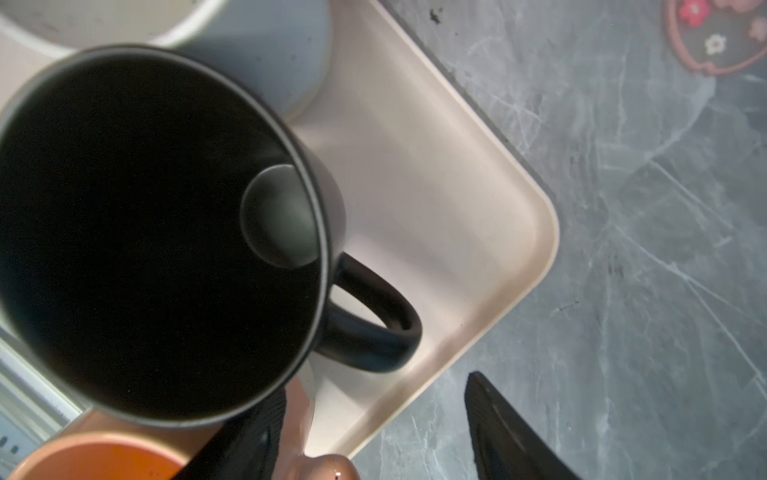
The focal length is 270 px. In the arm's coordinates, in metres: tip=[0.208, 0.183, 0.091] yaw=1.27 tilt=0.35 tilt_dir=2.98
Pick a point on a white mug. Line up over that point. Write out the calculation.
White mug: at (265, 41)
Spot straight below the gripper: (377, 302)
Offset right in the picture ≈ -0.033 m
Offset up in the picture ≈ 0.107 m
Picture right, in the arm's axes = (cos(yaw), sin(yaw)) = (cos(1.27), sin(1.27)) = (0.296, 0.955)
Picture up, in the arm's axes = (-sin(yaw), cos(yaw)) = (-0.955, 0.296)
Move = offset right * picture right + offset up * picture up = -0.033 * (0.296, 0.955) + 0.107 * (-0.955, 0.296) = (-0.112, 0.000) m
Target = tip + move = (0.208, 0.183) + (-0.112, 0.000) = (0.096, 0.183) m
Length of the move = sqrt((-0.112)^2 + 0.000^2) = 0.112 m
Lined up before the move (within 0.02 m)? 0.112 >= 0.02, so no
